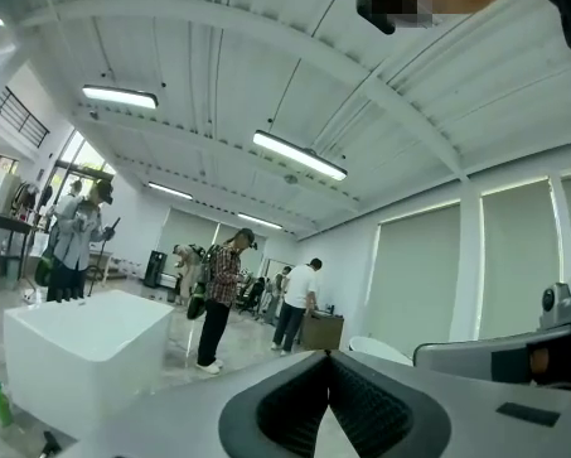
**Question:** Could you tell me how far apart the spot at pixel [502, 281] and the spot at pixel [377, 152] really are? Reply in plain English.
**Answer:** Taking depth into account, the spot at pixel [502, 281] and the spot at pixel [377, 152] are 2.09 m apart.

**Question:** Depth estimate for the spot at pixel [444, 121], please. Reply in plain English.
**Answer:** The camera's distance to the spot at pixel [444, 121] comes out to 1.42 m.

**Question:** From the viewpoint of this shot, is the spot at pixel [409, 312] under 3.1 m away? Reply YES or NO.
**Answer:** YES

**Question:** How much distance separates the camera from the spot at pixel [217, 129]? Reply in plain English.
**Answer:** The spot at pixel [217, 129] sits 2.69 m from the camera.

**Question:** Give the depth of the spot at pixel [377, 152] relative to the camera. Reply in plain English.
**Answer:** Seen from the camera, the spot at pixel [377, 152] lies at a depth of 2.20 m.

